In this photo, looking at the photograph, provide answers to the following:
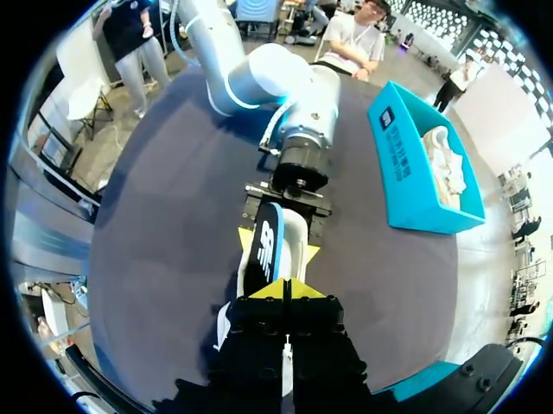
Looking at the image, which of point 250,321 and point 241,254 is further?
point 241,254

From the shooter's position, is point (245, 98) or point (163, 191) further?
point (163, 191)

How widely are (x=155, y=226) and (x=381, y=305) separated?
1.480ft

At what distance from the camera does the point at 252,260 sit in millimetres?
195

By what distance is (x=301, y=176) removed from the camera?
22.3 cm

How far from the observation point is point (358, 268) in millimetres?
307

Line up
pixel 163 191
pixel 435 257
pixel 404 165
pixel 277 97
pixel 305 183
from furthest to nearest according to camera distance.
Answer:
pixel 435 257
pixel 404 165
pixel 163 191
pixel 277 97
pixel 305 183

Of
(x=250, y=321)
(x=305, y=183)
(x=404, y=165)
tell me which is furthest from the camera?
(x=404, y=165)

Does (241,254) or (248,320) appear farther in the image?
(241,254)

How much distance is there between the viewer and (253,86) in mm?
229

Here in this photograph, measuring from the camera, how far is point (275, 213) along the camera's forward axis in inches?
6.65

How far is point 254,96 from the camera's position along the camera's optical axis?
25.1 cm

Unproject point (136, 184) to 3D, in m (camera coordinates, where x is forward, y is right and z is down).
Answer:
(0.275, -0.316, -0.058)

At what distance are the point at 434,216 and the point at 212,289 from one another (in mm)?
408

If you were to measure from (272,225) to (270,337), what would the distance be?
11.3 centimetres

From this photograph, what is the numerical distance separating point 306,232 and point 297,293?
0.11m

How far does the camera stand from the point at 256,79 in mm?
216

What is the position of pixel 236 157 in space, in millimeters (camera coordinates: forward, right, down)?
(332, -102, -106)

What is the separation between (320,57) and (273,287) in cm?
155.5

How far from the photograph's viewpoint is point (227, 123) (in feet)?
1.17

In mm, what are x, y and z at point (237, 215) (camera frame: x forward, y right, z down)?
(298, -87, 5)

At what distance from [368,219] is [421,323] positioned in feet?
1.00

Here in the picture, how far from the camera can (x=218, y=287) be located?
25.6 centimetres
